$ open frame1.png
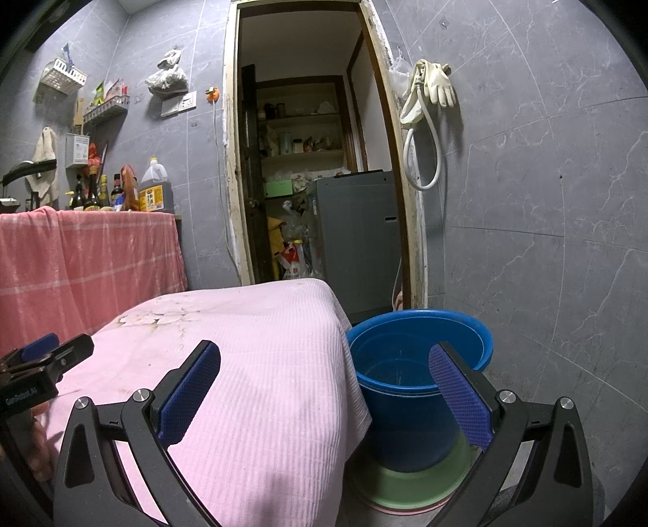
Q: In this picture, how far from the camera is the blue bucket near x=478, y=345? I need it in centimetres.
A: 35.9 cm
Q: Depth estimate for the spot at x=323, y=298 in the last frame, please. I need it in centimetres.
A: 41.6 cm
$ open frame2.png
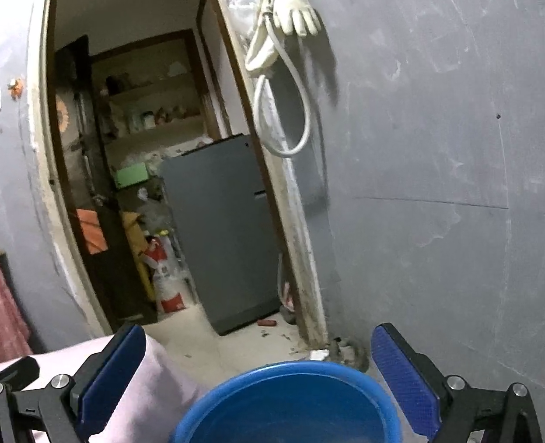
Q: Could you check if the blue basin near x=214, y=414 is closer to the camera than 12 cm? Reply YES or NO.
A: NO
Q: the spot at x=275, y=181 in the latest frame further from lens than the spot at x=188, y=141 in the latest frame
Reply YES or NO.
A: NO
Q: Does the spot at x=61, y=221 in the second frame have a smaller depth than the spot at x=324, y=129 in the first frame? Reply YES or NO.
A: YES
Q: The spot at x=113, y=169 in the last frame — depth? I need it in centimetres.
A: 171.0 cm
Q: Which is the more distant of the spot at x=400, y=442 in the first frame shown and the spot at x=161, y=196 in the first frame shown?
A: The spot at x=161, y=196 in the first frame shown
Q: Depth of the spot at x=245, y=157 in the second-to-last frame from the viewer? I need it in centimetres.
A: 160.1 cm
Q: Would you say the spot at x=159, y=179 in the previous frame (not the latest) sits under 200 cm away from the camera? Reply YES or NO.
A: YES
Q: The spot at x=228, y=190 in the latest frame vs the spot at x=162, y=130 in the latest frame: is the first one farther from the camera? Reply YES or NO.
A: NO
